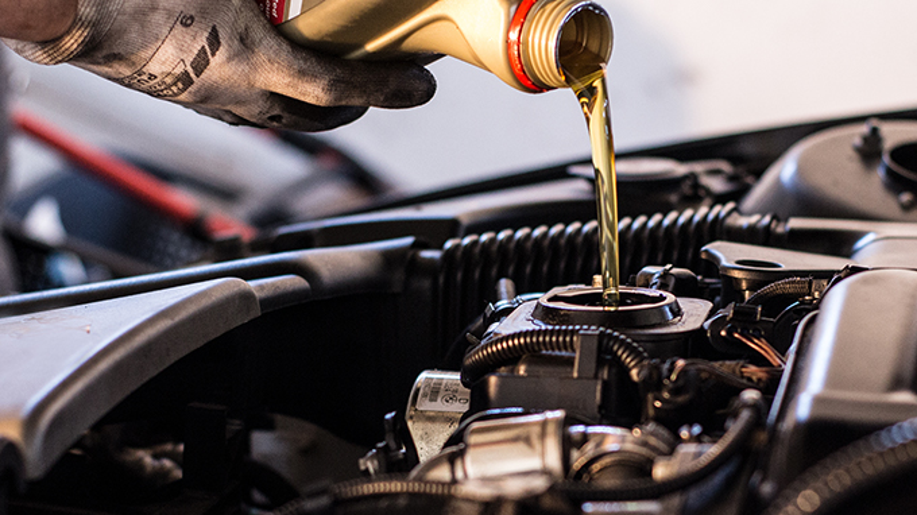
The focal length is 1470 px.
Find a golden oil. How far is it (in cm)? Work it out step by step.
Position in the image: (603, 155)
Endpoints: (579, 42), (616, 306)
Size in the image = √((616 - 579)² + (306 - 42)²) = 267 px
Actual size ≈ 13.2 cm
Depth = focal length · actual size / size in the image = 1470 · 13.2 / 267 = 72.7 cm
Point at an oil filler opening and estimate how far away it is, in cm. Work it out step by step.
Position in the image: (599, 316)
Endpoints: (536, 308), (681, 309)
Size in the image = √((681 - 536)² + (309 - 308)²) = 145 px
Actual size ≈ 6.7 cm
Depth = focal length · actual size / size in the image = 1470 · 6.7 / 145 = 67.9 cm
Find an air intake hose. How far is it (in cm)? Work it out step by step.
Position in the image: (581, 252)
Endpoints: (438, 285), (778, 220)
Size in the image = √((778 - 438)² + (285 - 220)²) = 346 px
Actual size ≈ 20.2 cm
Depth = focal length · actual size / size in the image = 1470 · 20.2 / 346 = 85.8 cm
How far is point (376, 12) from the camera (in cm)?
73.0
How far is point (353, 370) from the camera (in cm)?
83.5
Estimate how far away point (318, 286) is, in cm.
78.0
